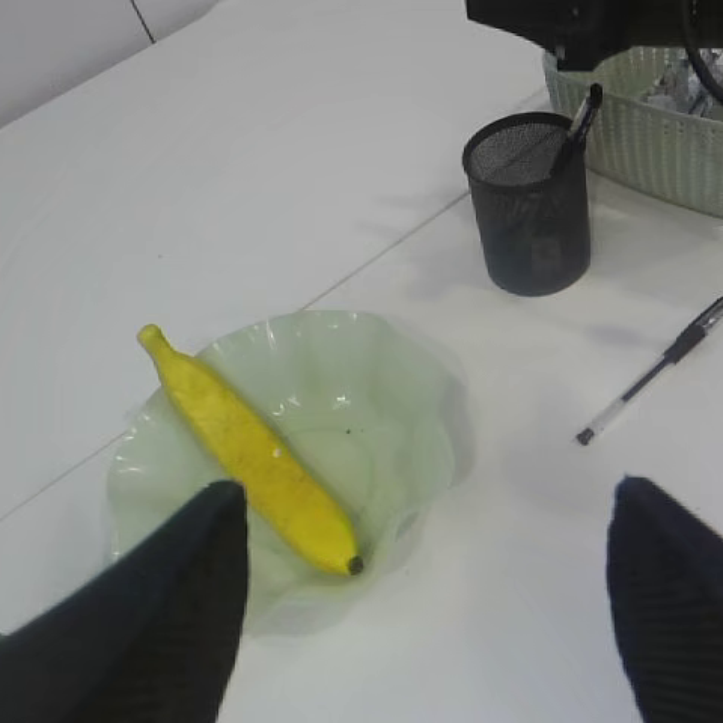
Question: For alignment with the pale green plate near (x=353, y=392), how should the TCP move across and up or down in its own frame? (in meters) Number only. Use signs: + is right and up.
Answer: (-0.046, -0.147)

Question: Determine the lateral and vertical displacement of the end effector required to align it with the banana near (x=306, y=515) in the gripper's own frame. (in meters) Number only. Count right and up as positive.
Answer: (-0.066, -0.179)

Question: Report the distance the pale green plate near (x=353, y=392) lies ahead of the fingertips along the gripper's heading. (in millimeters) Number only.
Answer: 366

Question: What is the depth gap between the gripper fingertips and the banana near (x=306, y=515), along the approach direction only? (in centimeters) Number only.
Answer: 26.5

